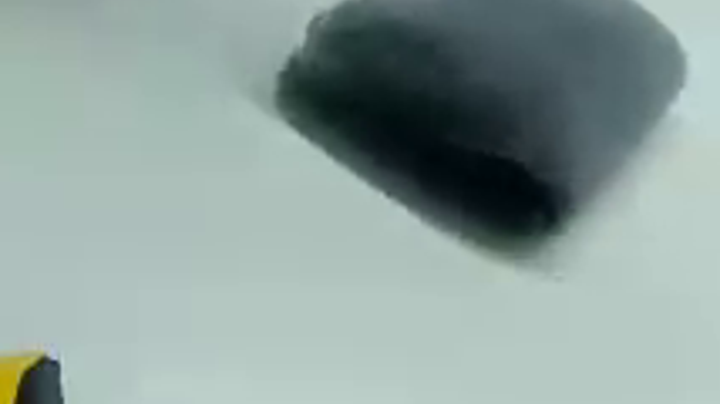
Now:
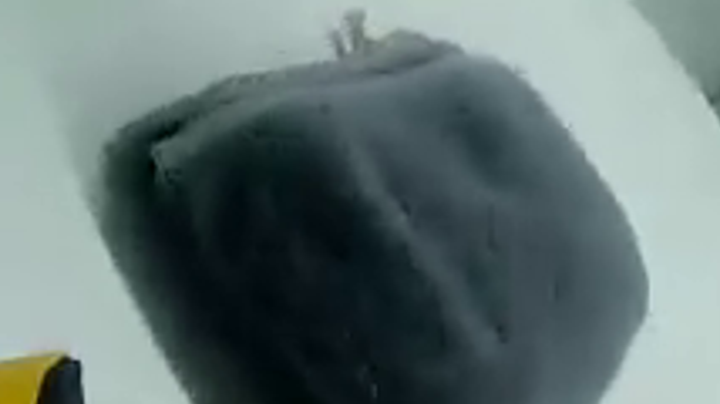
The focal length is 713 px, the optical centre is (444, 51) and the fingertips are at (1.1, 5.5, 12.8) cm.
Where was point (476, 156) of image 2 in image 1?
out of view
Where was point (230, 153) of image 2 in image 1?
[335, 35]
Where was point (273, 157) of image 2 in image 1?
[362, 27]
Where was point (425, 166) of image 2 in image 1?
[462, 6]
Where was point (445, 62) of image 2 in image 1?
out of view
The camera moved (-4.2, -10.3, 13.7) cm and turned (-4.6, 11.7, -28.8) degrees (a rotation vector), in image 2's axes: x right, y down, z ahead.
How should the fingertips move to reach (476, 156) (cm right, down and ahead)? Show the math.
Same point in image 1: out of view, so can't triangulate
Estimated depth: about 25.8 cm
Right of the camera = (x - centre x) * depth / focal length = (476 - 444) * 25.8 / 713 = 1.2 cm
Down from the camera = (y - centre y) * depth / focal length = (156 - 51) * 25.8 / 713 = 3.8 cm
Offset = (right, down, depth) - fingertips = (1.2, 3.8, 25.8) - (1.1, 5.5, 12.8) = (0.1, -1.7, 13.0) cm
Would the fingertips close on that exact spot? no
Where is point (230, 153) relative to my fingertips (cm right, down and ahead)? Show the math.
Same point in image 1: (335, 35)
Lens distortion: small
Without the rotation = (335, 35) rotated by (4.6, -11.7, 28.8) degrees = (221, -114)
Disparity in y = -114 - 153 = -267 px
Pixels from centre = -114 - 51 = -165 px
Depth = (focal length * move down - pixels from centre * move ahead) / disparity = (713 * (-10.3) - (-165) * 13.7) / (-267) = (-7343.9 - (-2260.5)) / (-267) = -5083.4 / (-267) = 19.0 cm
Right of the camera: about -5.9 cm
Down from the camera: about 2.8 cm
Offset = (right, down, depth) - fingertips = (-5.9, 2.8, 19.0) - (1.1, 5.5, 12.8) = (-7.0, -2.7, 6.2) cm
Would the fingertips close on that exact spot? no
